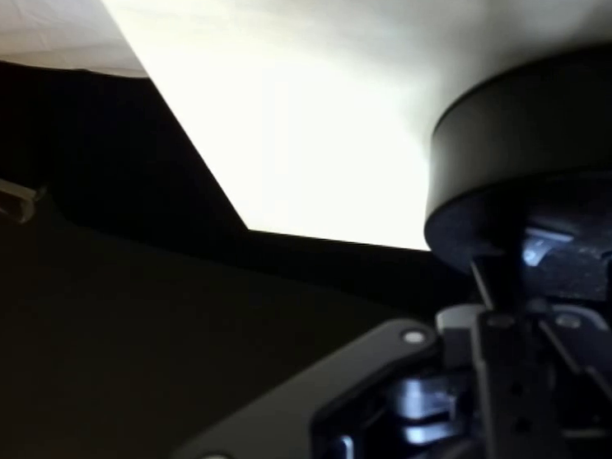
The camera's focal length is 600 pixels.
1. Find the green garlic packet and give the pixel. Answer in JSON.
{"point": null}
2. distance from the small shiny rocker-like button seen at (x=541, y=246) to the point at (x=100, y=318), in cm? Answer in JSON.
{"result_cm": 217.6}
